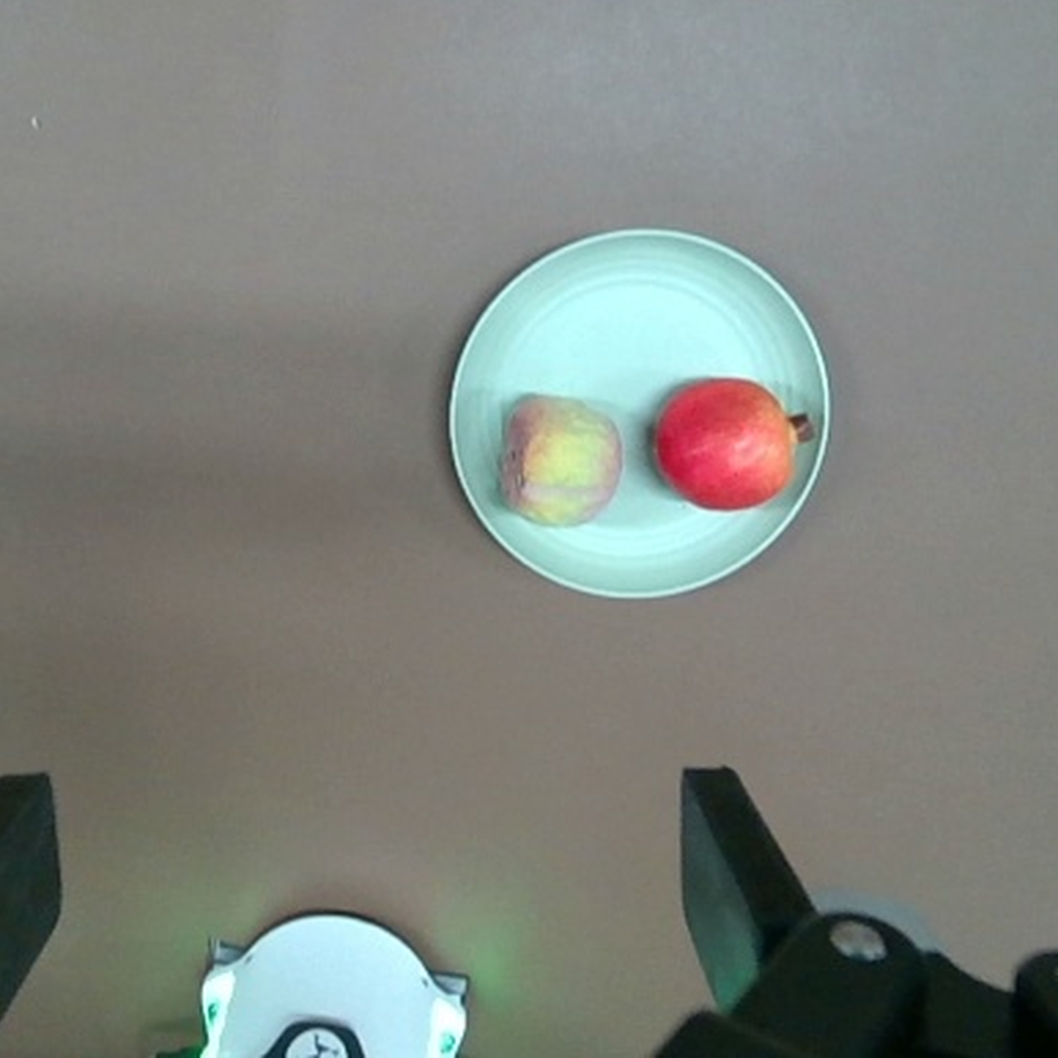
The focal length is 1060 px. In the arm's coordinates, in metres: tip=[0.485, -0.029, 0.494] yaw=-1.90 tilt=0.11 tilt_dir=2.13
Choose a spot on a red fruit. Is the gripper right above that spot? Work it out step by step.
Red fruit: at (727, 439)
Going straight down, the gripper lands at: (468, 345)
Offset right in the picture ~ 0.141 m
Offset up in the picture ~ -0.045 m
Picture right, in the arm's axes = (cos(yaw), sin(yaw)) = (cos(-1.90), sin(-1.90)) = (-0.323, -0.946)
Picture up, in the arm's axes = (-sin(yaw), cos(yaw)) = (0.946, -0.323)
Move = offset right * picture right + offset up * picture up = 0.141 * (-0.323, -0.946) + (-0.045) * (0.946, -0.323) = (-0.088, -0.119) m
Target = tip + move = (0.485, -0.029) + (-0.088, -0.119) = (0.397, -0.148) m
Distance to move = sqrt((-0.088)**2 + (-0.119)**2) = 0.148 m
Lined up (within 0.02 m)? 0.148 >= 0.02, so no
